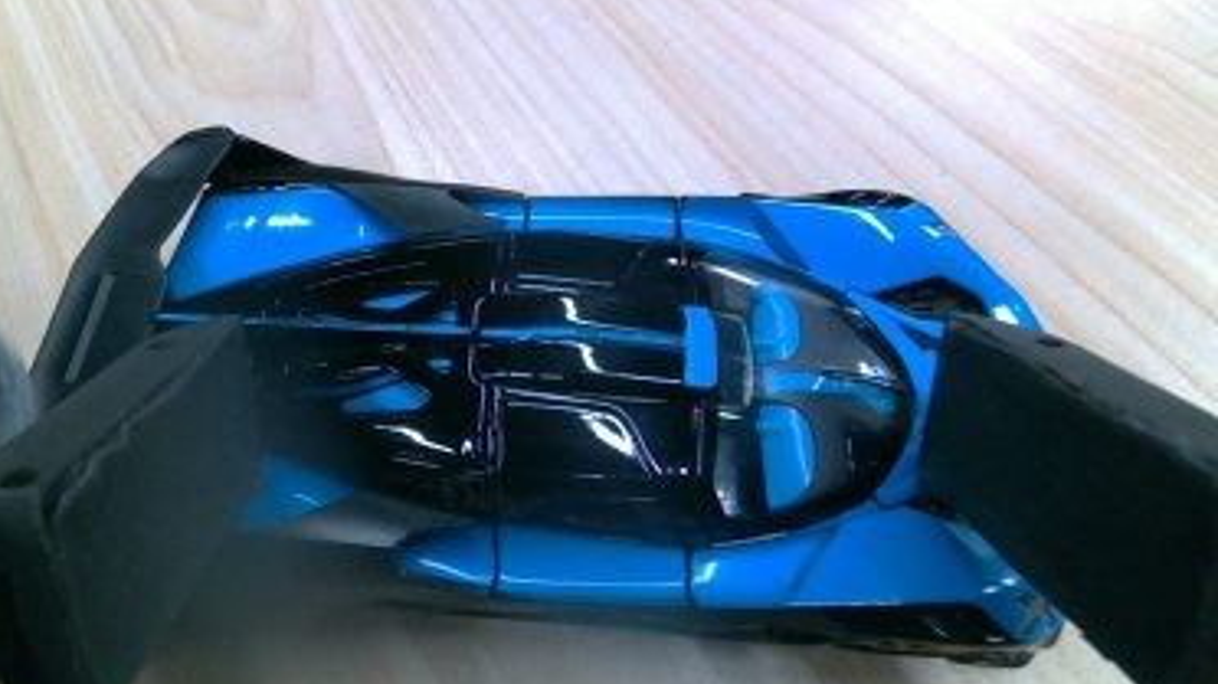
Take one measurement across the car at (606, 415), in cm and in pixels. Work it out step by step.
True size ≈ 6.3 cm
Opposite edges: (586, 606), (631, 196)
Size in the image = sqrt((631 - 586)^2 + (606 - 196)^2) = 412 px
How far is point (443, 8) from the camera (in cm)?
17.6
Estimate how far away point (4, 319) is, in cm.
13.9
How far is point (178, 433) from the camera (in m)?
0.069
